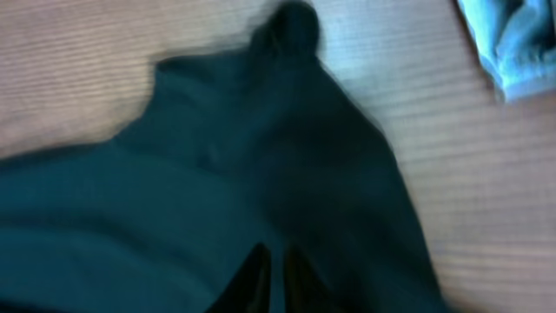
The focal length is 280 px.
the garment located at (252, 161) approach-axis distance ahead of gripper	10.1 centimetres
the garment located at (252, 161) L/R of the gripper	left
